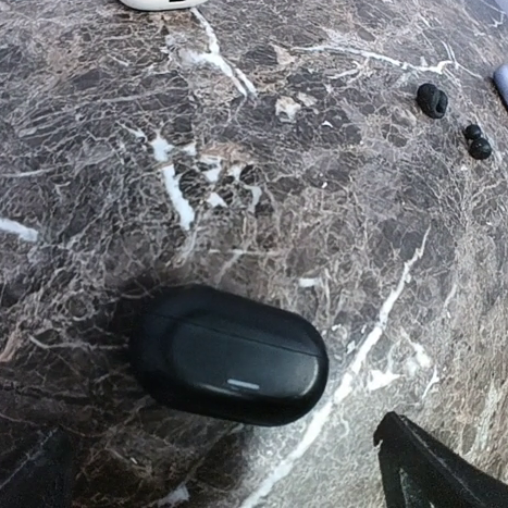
**Question:** Gust hitting the white charging case near <164, 2> on its centre-facing side: would it move right or left in the photo? Format: JSON
**Answer:** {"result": "left"}

**Question:** If a spotlight crossed the photo starting at the right edge, would it light the white charging case near <164, 2> before or after lighting the centre? Format: JSON
**Answer:** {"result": "after"}

